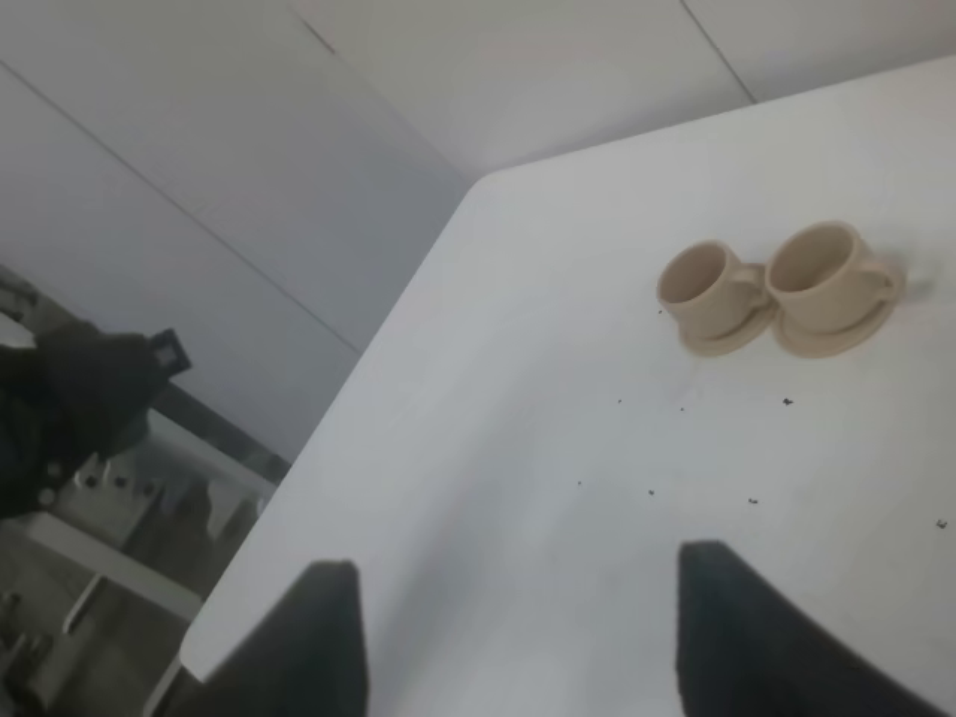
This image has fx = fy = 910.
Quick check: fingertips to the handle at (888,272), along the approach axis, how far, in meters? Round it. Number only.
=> 0.37
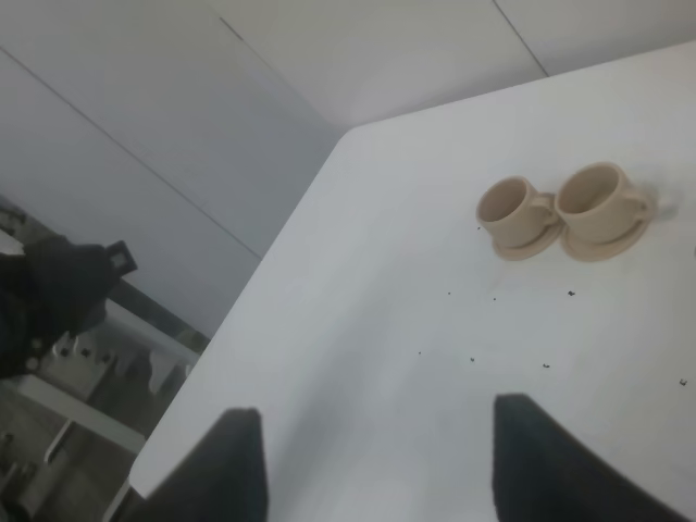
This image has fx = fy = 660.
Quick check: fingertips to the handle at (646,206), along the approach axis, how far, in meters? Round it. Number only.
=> 0.37
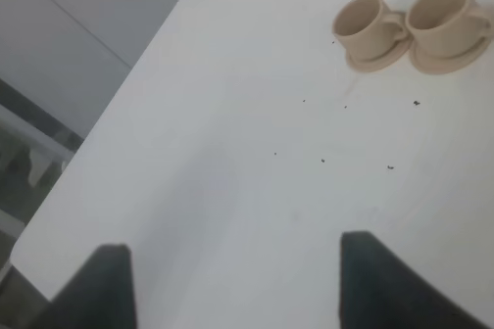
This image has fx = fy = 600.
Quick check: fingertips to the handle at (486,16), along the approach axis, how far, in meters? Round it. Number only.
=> 0.37
